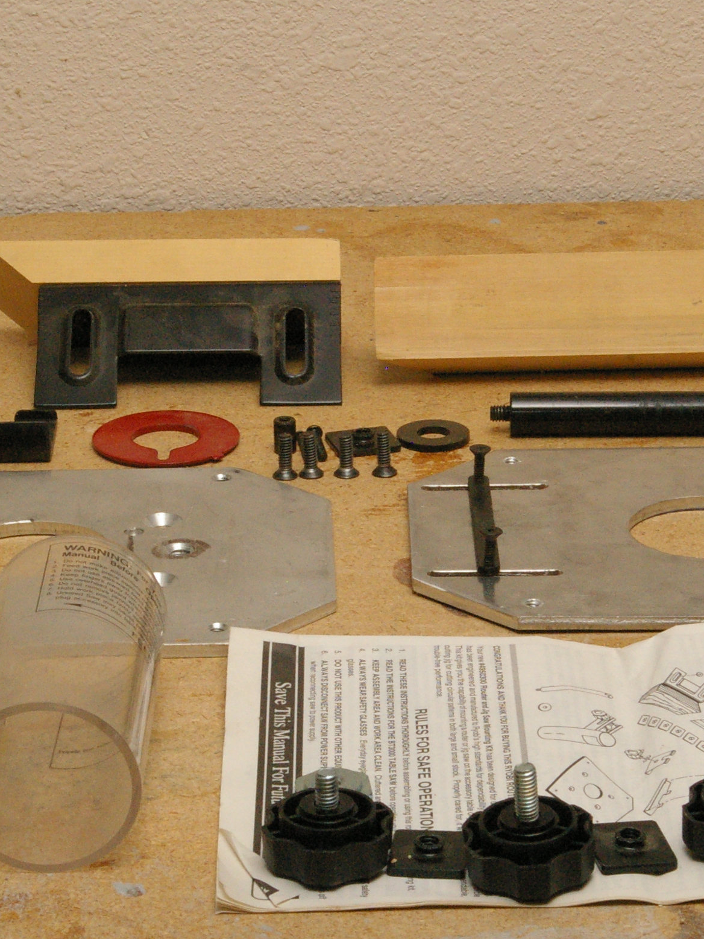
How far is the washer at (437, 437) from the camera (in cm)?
149.7
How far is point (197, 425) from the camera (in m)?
1.494
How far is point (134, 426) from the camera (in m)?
1.494
